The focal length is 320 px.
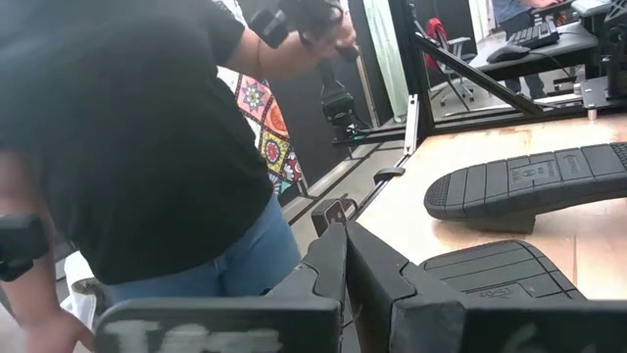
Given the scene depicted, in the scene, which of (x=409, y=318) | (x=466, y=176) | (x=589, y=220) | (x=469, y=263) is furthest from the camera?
(x=466, y=176)

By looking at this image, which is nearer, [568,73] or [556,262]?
[556,262]

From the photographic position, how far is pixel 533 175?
0.348 m

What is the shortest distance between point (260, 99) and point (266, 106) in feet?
0.260

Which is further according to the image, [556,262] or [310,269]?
[556,262]

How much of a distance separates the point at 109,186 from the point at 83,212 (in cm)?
4.7

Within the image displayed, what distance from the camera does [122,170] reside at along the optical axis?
0.401 metres

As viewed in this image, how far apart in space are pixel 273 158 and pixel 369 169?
966 mm

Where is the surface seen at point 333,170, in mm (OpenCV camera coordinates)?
(188, -83, 3158)

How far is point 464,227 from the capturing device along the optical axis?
405 mm

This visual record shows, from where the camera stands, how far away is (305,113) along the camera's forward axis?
280.3 centimetres

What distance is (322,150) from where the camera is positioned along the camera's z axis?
3.028 meters

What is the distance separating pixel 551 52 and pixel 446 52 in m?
0.498

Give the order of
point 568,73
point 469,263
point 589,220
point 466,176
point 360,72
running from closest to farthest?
1. point 469,263
2. point 589,220
3. point 466,176
4. point 568,73
5. point 360,72

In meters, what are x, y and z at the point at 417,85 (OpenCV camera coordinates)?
(0.240, -0.215, 0.738)

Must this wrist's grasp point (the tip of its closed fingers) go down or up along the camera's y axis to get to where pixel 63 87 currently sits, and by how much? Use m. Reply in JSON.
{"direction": "up", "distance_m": 0.124}

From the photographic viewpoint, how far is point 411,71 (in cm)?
72.7

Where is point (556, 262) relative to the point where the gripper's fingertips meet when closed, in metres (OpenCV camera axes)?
(0.228, 0.064, 0.200)

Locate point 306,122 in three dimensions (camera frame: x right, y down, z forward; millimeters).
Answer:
(-75, -499, 2822)

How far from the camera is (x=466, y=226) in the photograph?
0.406 metres

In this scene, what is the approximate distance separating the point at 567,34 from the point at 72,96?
4.529ft

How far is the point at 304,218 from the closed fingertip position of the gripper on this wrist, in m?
2.419

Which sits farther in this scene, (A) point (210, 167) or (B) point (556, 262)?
(A) point (210, 167)

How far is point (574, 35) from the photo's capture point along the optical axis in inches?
39.75

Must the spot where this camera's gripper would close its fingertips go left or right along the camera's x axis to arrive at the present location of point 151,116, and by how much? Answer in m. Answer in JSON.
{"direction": "left", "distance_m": 0.222}

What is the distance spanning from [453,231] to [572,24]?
1281 millimetres

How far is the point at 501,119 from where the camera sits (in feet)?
2.225
